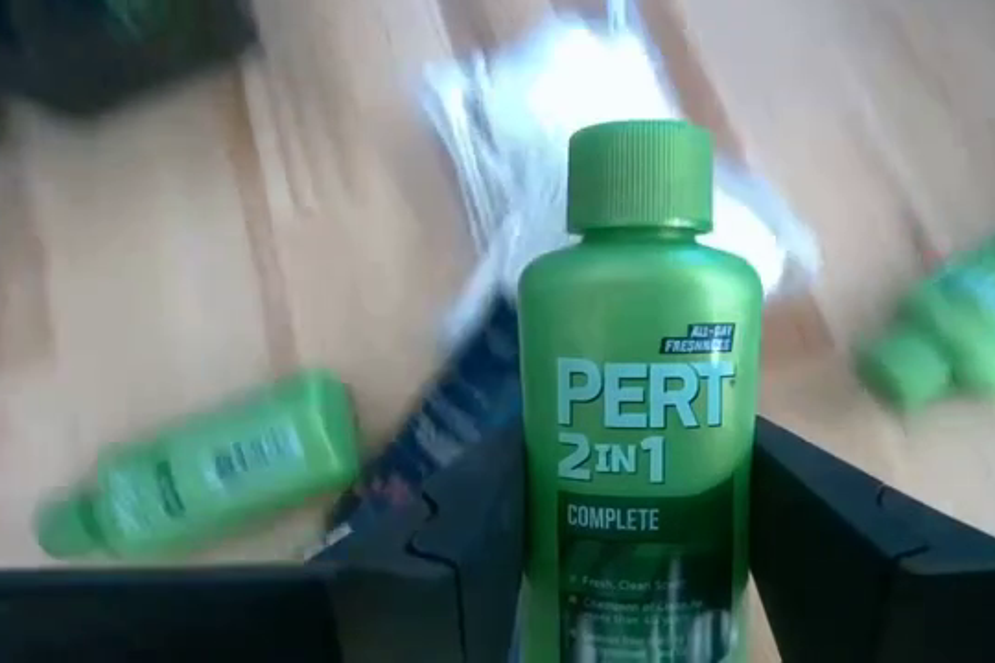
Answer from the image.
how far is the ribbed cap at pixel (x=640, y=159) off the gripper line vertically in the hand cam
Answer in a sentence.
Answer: Viewed through the wrist-mounted camera, the ribbed cap at pixel (x=640, y=159) is displaced vertically from the gripper's boresight by 1.9 inches up.
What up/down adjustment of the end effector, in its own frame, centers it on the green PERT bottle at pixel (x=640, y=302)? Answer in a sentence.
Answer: The gripper-frame vertical offset from the gripper line to the green PERT bottle at pixel (x=640, y=302) comes out to 1.2 inches up.
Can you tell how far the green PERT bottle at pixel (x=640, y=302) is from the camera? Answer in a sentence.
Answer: The distance between the camera and the green PERT bottle at pixel (x=640, y=302) comes out to 3.2 inches.
